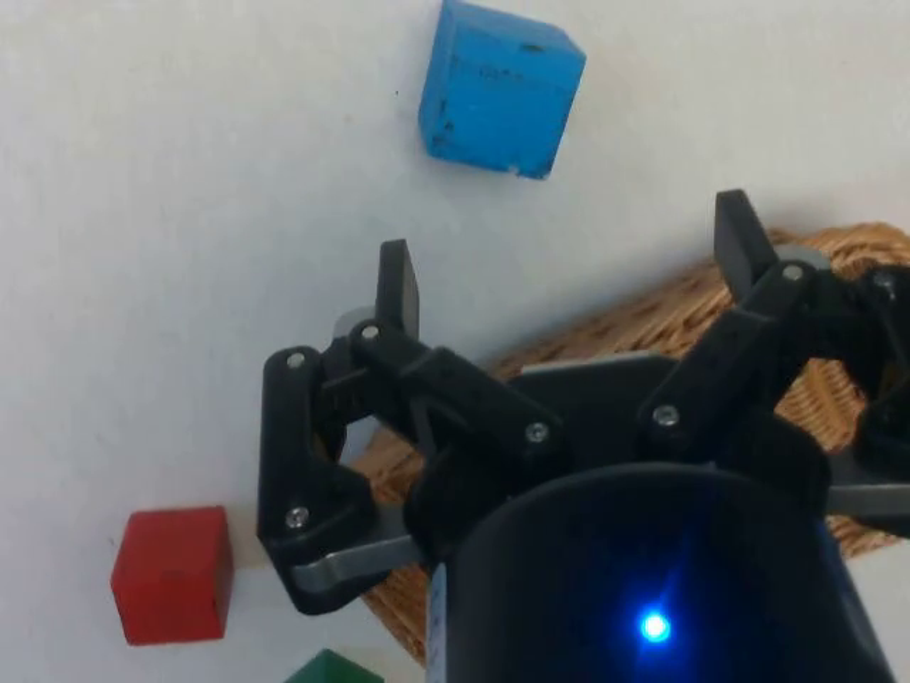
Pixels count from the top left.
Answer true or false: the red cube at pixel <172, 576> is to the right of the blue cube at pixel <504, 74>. false
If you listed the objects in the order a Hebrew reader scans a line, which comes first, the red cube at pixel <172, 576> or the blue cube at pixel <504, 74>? the blue cube
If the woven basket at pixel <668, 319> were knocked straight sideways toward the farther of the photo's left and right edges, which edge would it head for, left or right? left
